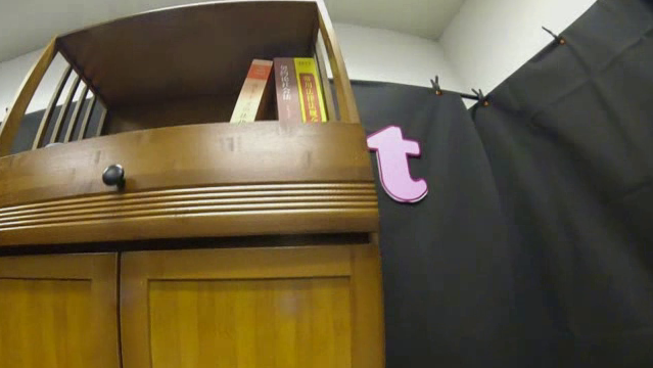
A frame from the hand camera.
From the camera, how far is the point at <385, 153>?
I'd estimate 102.7 cm.
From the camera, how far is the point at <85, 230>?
I'd estimate 28.6 cm.
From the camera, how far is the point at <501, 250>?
I'd estimate 96.1 cm.
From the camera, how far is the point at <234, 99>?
I'd estimate 90.0 cm.
